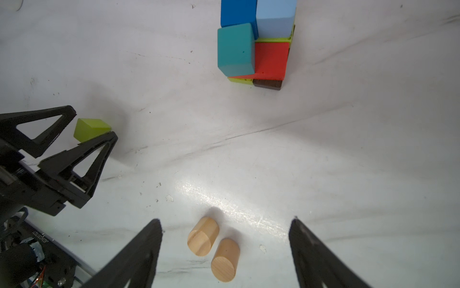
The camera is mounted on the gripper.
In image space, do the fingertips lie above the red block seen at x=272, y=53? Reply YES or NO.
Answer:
NO.
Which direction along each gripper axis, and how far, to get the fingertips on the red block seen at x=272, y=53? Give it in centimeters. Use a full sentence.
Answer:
The TCP reaches the red block seen at x=272, y=53 after a tool-frame translation of 4.8 cm to the right, 8.4 cm up and 10.9 cm forward.
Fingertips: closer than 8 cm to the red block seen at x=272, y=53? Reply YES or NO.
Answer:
NO
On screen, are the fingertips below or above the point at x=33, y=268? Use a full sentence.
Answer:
The fingertips appear above the point at x=33, y=268 in the image.
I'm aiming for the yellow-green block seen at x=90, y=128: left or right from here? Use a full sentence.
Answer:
To reach the yellow-green block seen at x=90, y=128, the hand has to go left.
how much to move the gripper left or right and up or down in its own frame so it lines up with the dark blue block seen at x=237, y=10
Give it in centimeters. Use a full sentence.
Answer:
The sideways and vertical offset from the gripper's axis to the dark blue block seen at x=237, y=10 is 1.3 cm to the right and 11.4 cm up.
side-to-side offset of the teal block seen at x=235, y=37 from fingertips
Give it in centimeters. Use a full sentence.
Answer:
In the left-right direction, the teal block seen at x=235, y=37 is displaced from the claw by 1.1 cm to the right.
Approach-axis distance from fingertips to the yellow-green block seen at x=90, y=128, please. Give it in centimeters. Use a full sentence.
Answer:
The forward offset of the yellow-green block seen at x=90, y=128 from the gripper's fingertips along the gripper's pointing direction is 15.1 cm.
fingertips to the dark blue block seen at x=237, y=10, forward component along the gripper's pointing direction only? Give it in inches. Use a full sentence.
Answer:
Along the tool axis, the dark blue block seen at x=237, y=10 sits beyond the tool tip by 3.9 in.
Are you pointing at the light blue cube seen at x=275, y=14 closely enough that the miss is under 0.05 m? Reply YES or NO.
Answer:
NO
